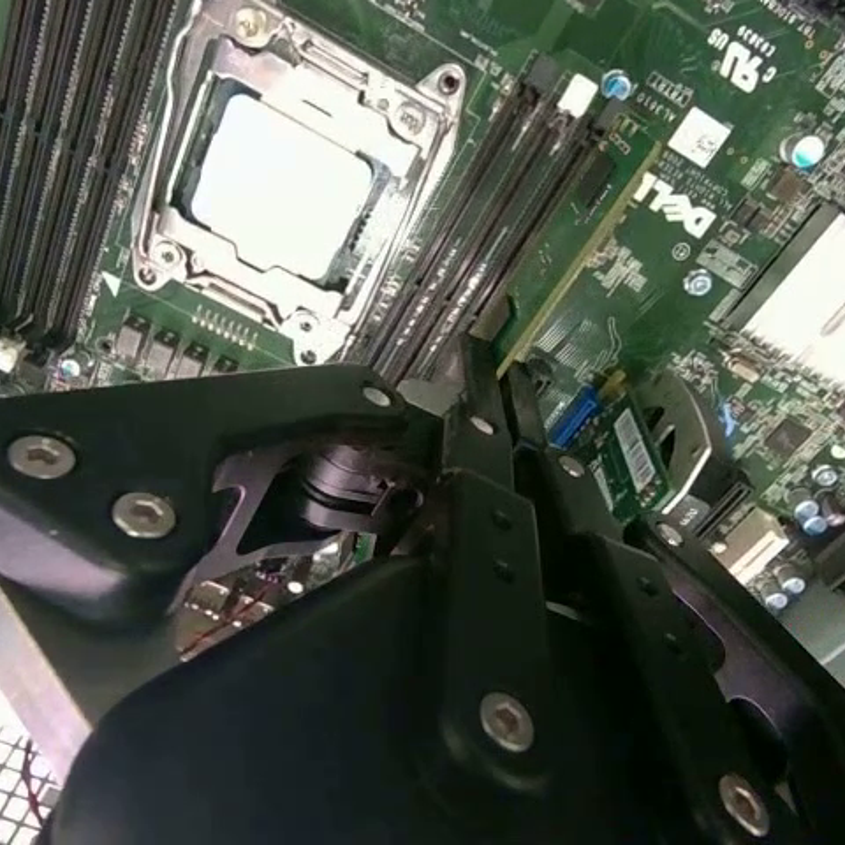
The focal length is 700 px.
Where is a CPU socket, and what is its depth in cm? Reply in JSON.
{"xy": [298, 159], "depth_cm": 19.2}
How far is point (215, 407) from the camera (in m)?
0.092
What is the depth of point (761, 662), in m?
0.098
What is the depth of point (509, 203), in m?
0.200
